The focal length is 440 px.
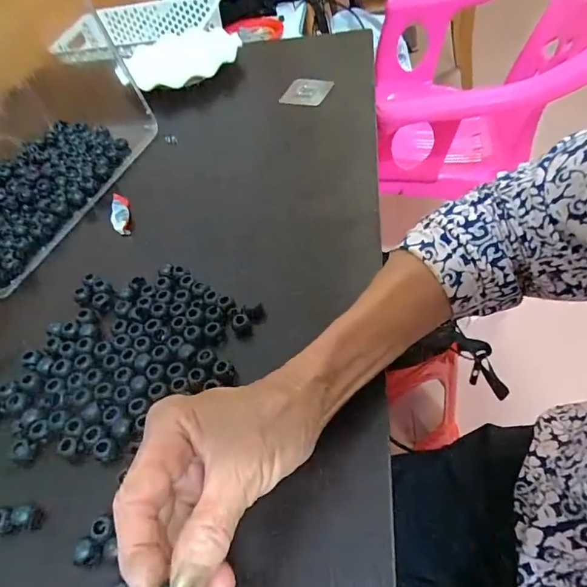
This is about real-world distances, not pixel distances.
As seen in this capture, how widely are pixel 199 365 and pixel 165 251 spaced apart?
42.9 cm

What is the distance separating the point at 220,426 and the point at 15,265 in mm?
320

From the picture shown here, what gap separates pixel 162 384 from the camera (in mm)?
315

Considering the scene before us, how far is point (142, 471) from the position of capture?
0.205 metres

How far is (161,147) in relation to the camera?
561 mm

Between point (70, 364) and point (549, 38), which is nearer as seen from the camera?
point (70, 364)

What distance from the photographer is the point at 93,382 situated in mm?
326

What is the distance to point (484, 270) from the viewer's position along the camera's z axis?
313mm

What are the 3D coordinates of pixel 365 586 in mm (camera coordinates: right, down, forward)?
(39, 157, 234)

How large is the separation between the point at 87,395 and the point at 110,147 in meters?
0.335

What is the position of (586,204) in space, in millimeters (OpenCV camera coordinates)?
(177, -54, 264)

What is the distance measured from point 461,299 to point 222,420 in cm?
19.4

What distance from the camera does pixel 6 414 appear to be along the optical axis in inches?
12.61

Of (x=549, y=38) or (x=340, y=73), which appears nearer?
(x=340, y=73)

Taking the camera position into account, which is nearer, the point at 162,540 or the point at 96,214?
the point at 162,540

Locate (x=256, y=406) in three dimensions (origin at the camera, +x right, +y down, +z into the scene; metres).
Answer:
(-0.019, 0.058, 0.225)

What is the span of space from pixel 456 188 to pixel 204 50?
60.2 cm

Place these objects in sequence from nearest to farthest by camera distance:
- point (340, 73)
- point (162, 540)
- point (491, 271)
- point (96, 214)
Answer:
point (162, 540)
point (491, 271)
point (96, 214)
point (340, 73)

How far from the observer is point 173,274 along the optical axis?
0.386m

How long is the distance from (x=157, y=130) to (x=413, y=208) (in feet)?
2.679

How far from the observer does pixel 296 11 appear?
109.0cm

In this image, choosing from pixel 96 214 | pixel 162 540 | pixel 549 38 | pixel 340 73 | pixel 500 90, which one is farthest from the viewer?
pixel 549 38

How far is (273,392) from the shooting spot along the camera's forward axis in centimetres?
23.3
